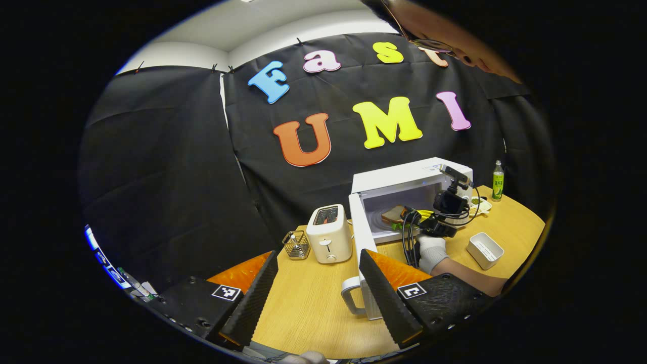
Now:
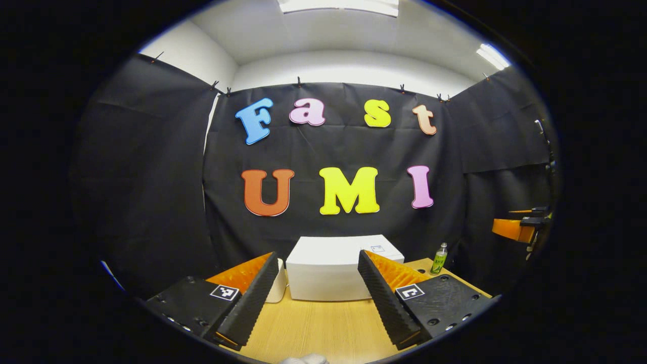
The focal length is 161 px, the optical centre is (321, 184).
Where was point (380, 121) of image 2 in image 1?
[394, 58]
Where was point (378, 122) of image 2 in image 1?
[392, 58]
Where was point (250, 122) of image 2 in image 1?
[266, 84]
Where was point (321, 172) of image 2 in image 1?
[355, 108]
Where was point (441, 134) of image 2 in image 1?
[453, 65]
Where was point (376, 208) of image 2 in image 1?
[419, 134]
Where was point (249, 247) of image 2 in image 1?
[303, 204]
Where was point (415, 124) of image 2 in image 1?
[427, 58]
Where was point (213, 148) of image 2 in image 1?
[235, 118]
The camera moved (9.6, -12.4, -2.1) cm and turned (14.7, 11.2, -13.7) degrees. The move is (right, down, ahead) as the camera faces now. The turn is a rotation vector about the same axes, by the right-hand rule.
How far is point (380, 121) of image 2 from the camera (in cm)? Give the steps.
Match in image 1: (394, 58)
Lens distortion: too large to triangulate
Depth ≈ 93.2 cm
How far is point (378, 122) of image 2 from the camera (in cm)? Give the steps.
Match in image 1: (392, 58)
Lens distortion: too large to triangulate
Depth ≈ 93.1 cm
